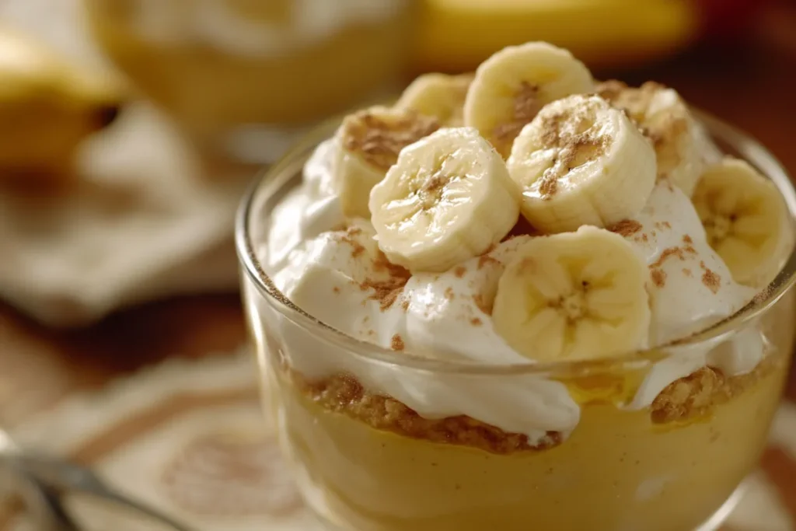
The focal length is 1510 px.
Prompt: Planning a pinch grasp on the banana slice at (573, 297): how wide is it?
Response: Approximately 2.9 centimetres.

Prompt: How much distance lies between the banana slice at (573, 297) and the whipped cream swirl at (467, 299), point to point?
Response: Approximately 2.1 centimetres.

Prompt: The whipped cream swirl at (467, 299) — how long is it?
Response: Approximately 9.3 centimetres.

